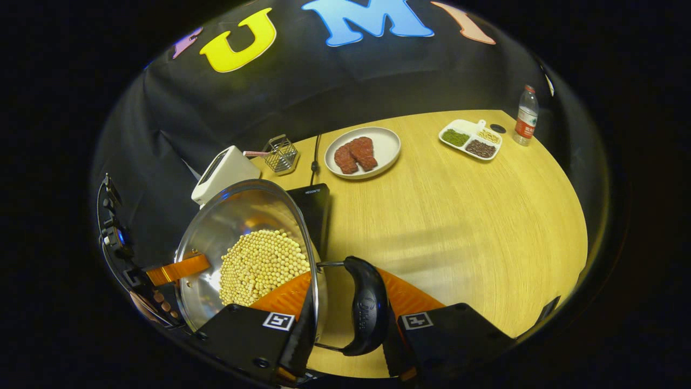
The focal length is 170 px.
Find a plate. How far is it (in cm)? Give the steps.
Location: (385, 138)
Edge pixels: (324, 161), (400, 144)
Span in pixels = √((400 − 324)² + (161 − 144)²) = 78 px
Real span ≈ 20.9 cm
Depth = focal length × real span ÷ span in pixels = 170 × 20.9 ÷ 78 = 45.6 cm
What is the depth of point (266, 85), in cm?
43.0
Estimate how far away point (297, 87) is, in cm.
45.7
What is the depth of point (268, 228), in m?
0.211
